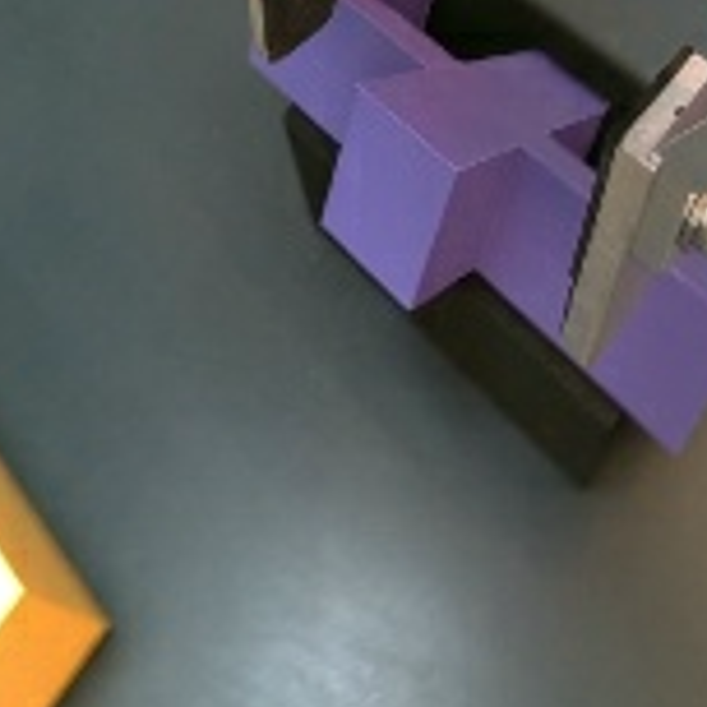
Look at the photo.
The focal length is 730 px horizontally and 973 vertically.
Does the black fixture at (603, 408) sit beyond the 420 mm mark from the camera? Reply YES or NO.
NO.
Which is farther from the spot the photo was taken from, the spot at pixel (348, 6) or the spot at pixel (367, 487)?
The spot at pixel (367, 487).
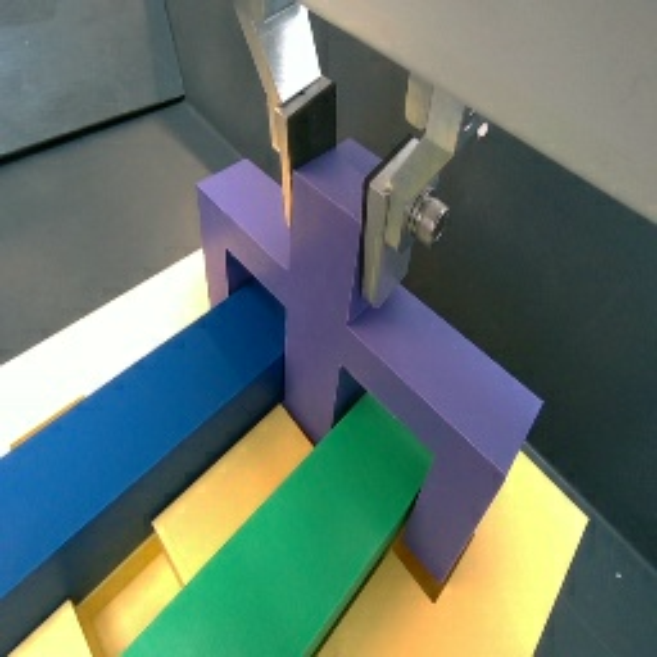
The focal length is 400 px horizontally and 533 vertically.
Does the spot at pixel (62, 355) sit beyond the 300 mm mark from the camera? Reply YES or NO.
NO.
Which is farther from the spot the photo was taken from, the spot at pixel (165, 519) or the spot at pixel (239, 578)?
The spot at pixel (165, 519).
